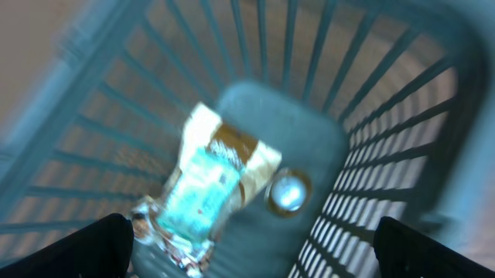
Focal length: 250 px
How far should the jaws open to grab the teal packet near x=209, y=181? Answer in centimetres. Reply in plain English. To grasp the teal packet near x=209, y=181, the gripper must open about 7.4 cm.
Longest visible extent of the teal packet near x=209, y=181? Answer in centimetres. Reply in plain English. The true length of the teal packet near x=209, y=181, not its pixel size, is 12.0 cm.
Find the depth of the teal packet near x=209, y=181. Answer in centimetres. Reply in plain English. The distance between the camera and the teal packet near x=209, y=181 comes out to 35.6 cm.
